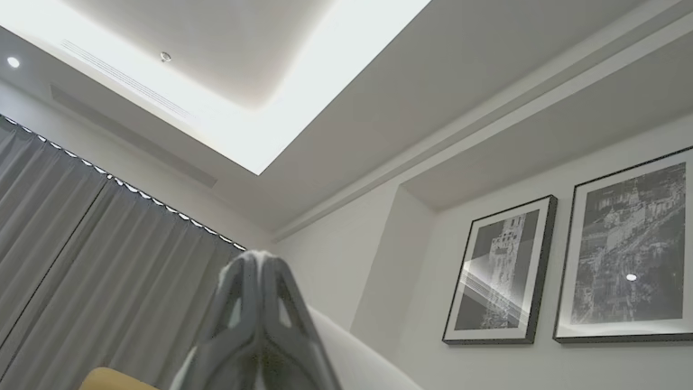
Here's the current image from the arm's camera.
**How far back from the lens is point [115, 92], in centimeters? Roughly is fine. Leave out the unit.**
300

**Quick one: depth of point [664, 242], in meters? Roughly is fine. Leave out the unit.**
1.43

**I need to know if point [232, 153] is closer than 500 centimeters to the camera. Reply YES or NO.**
YES.

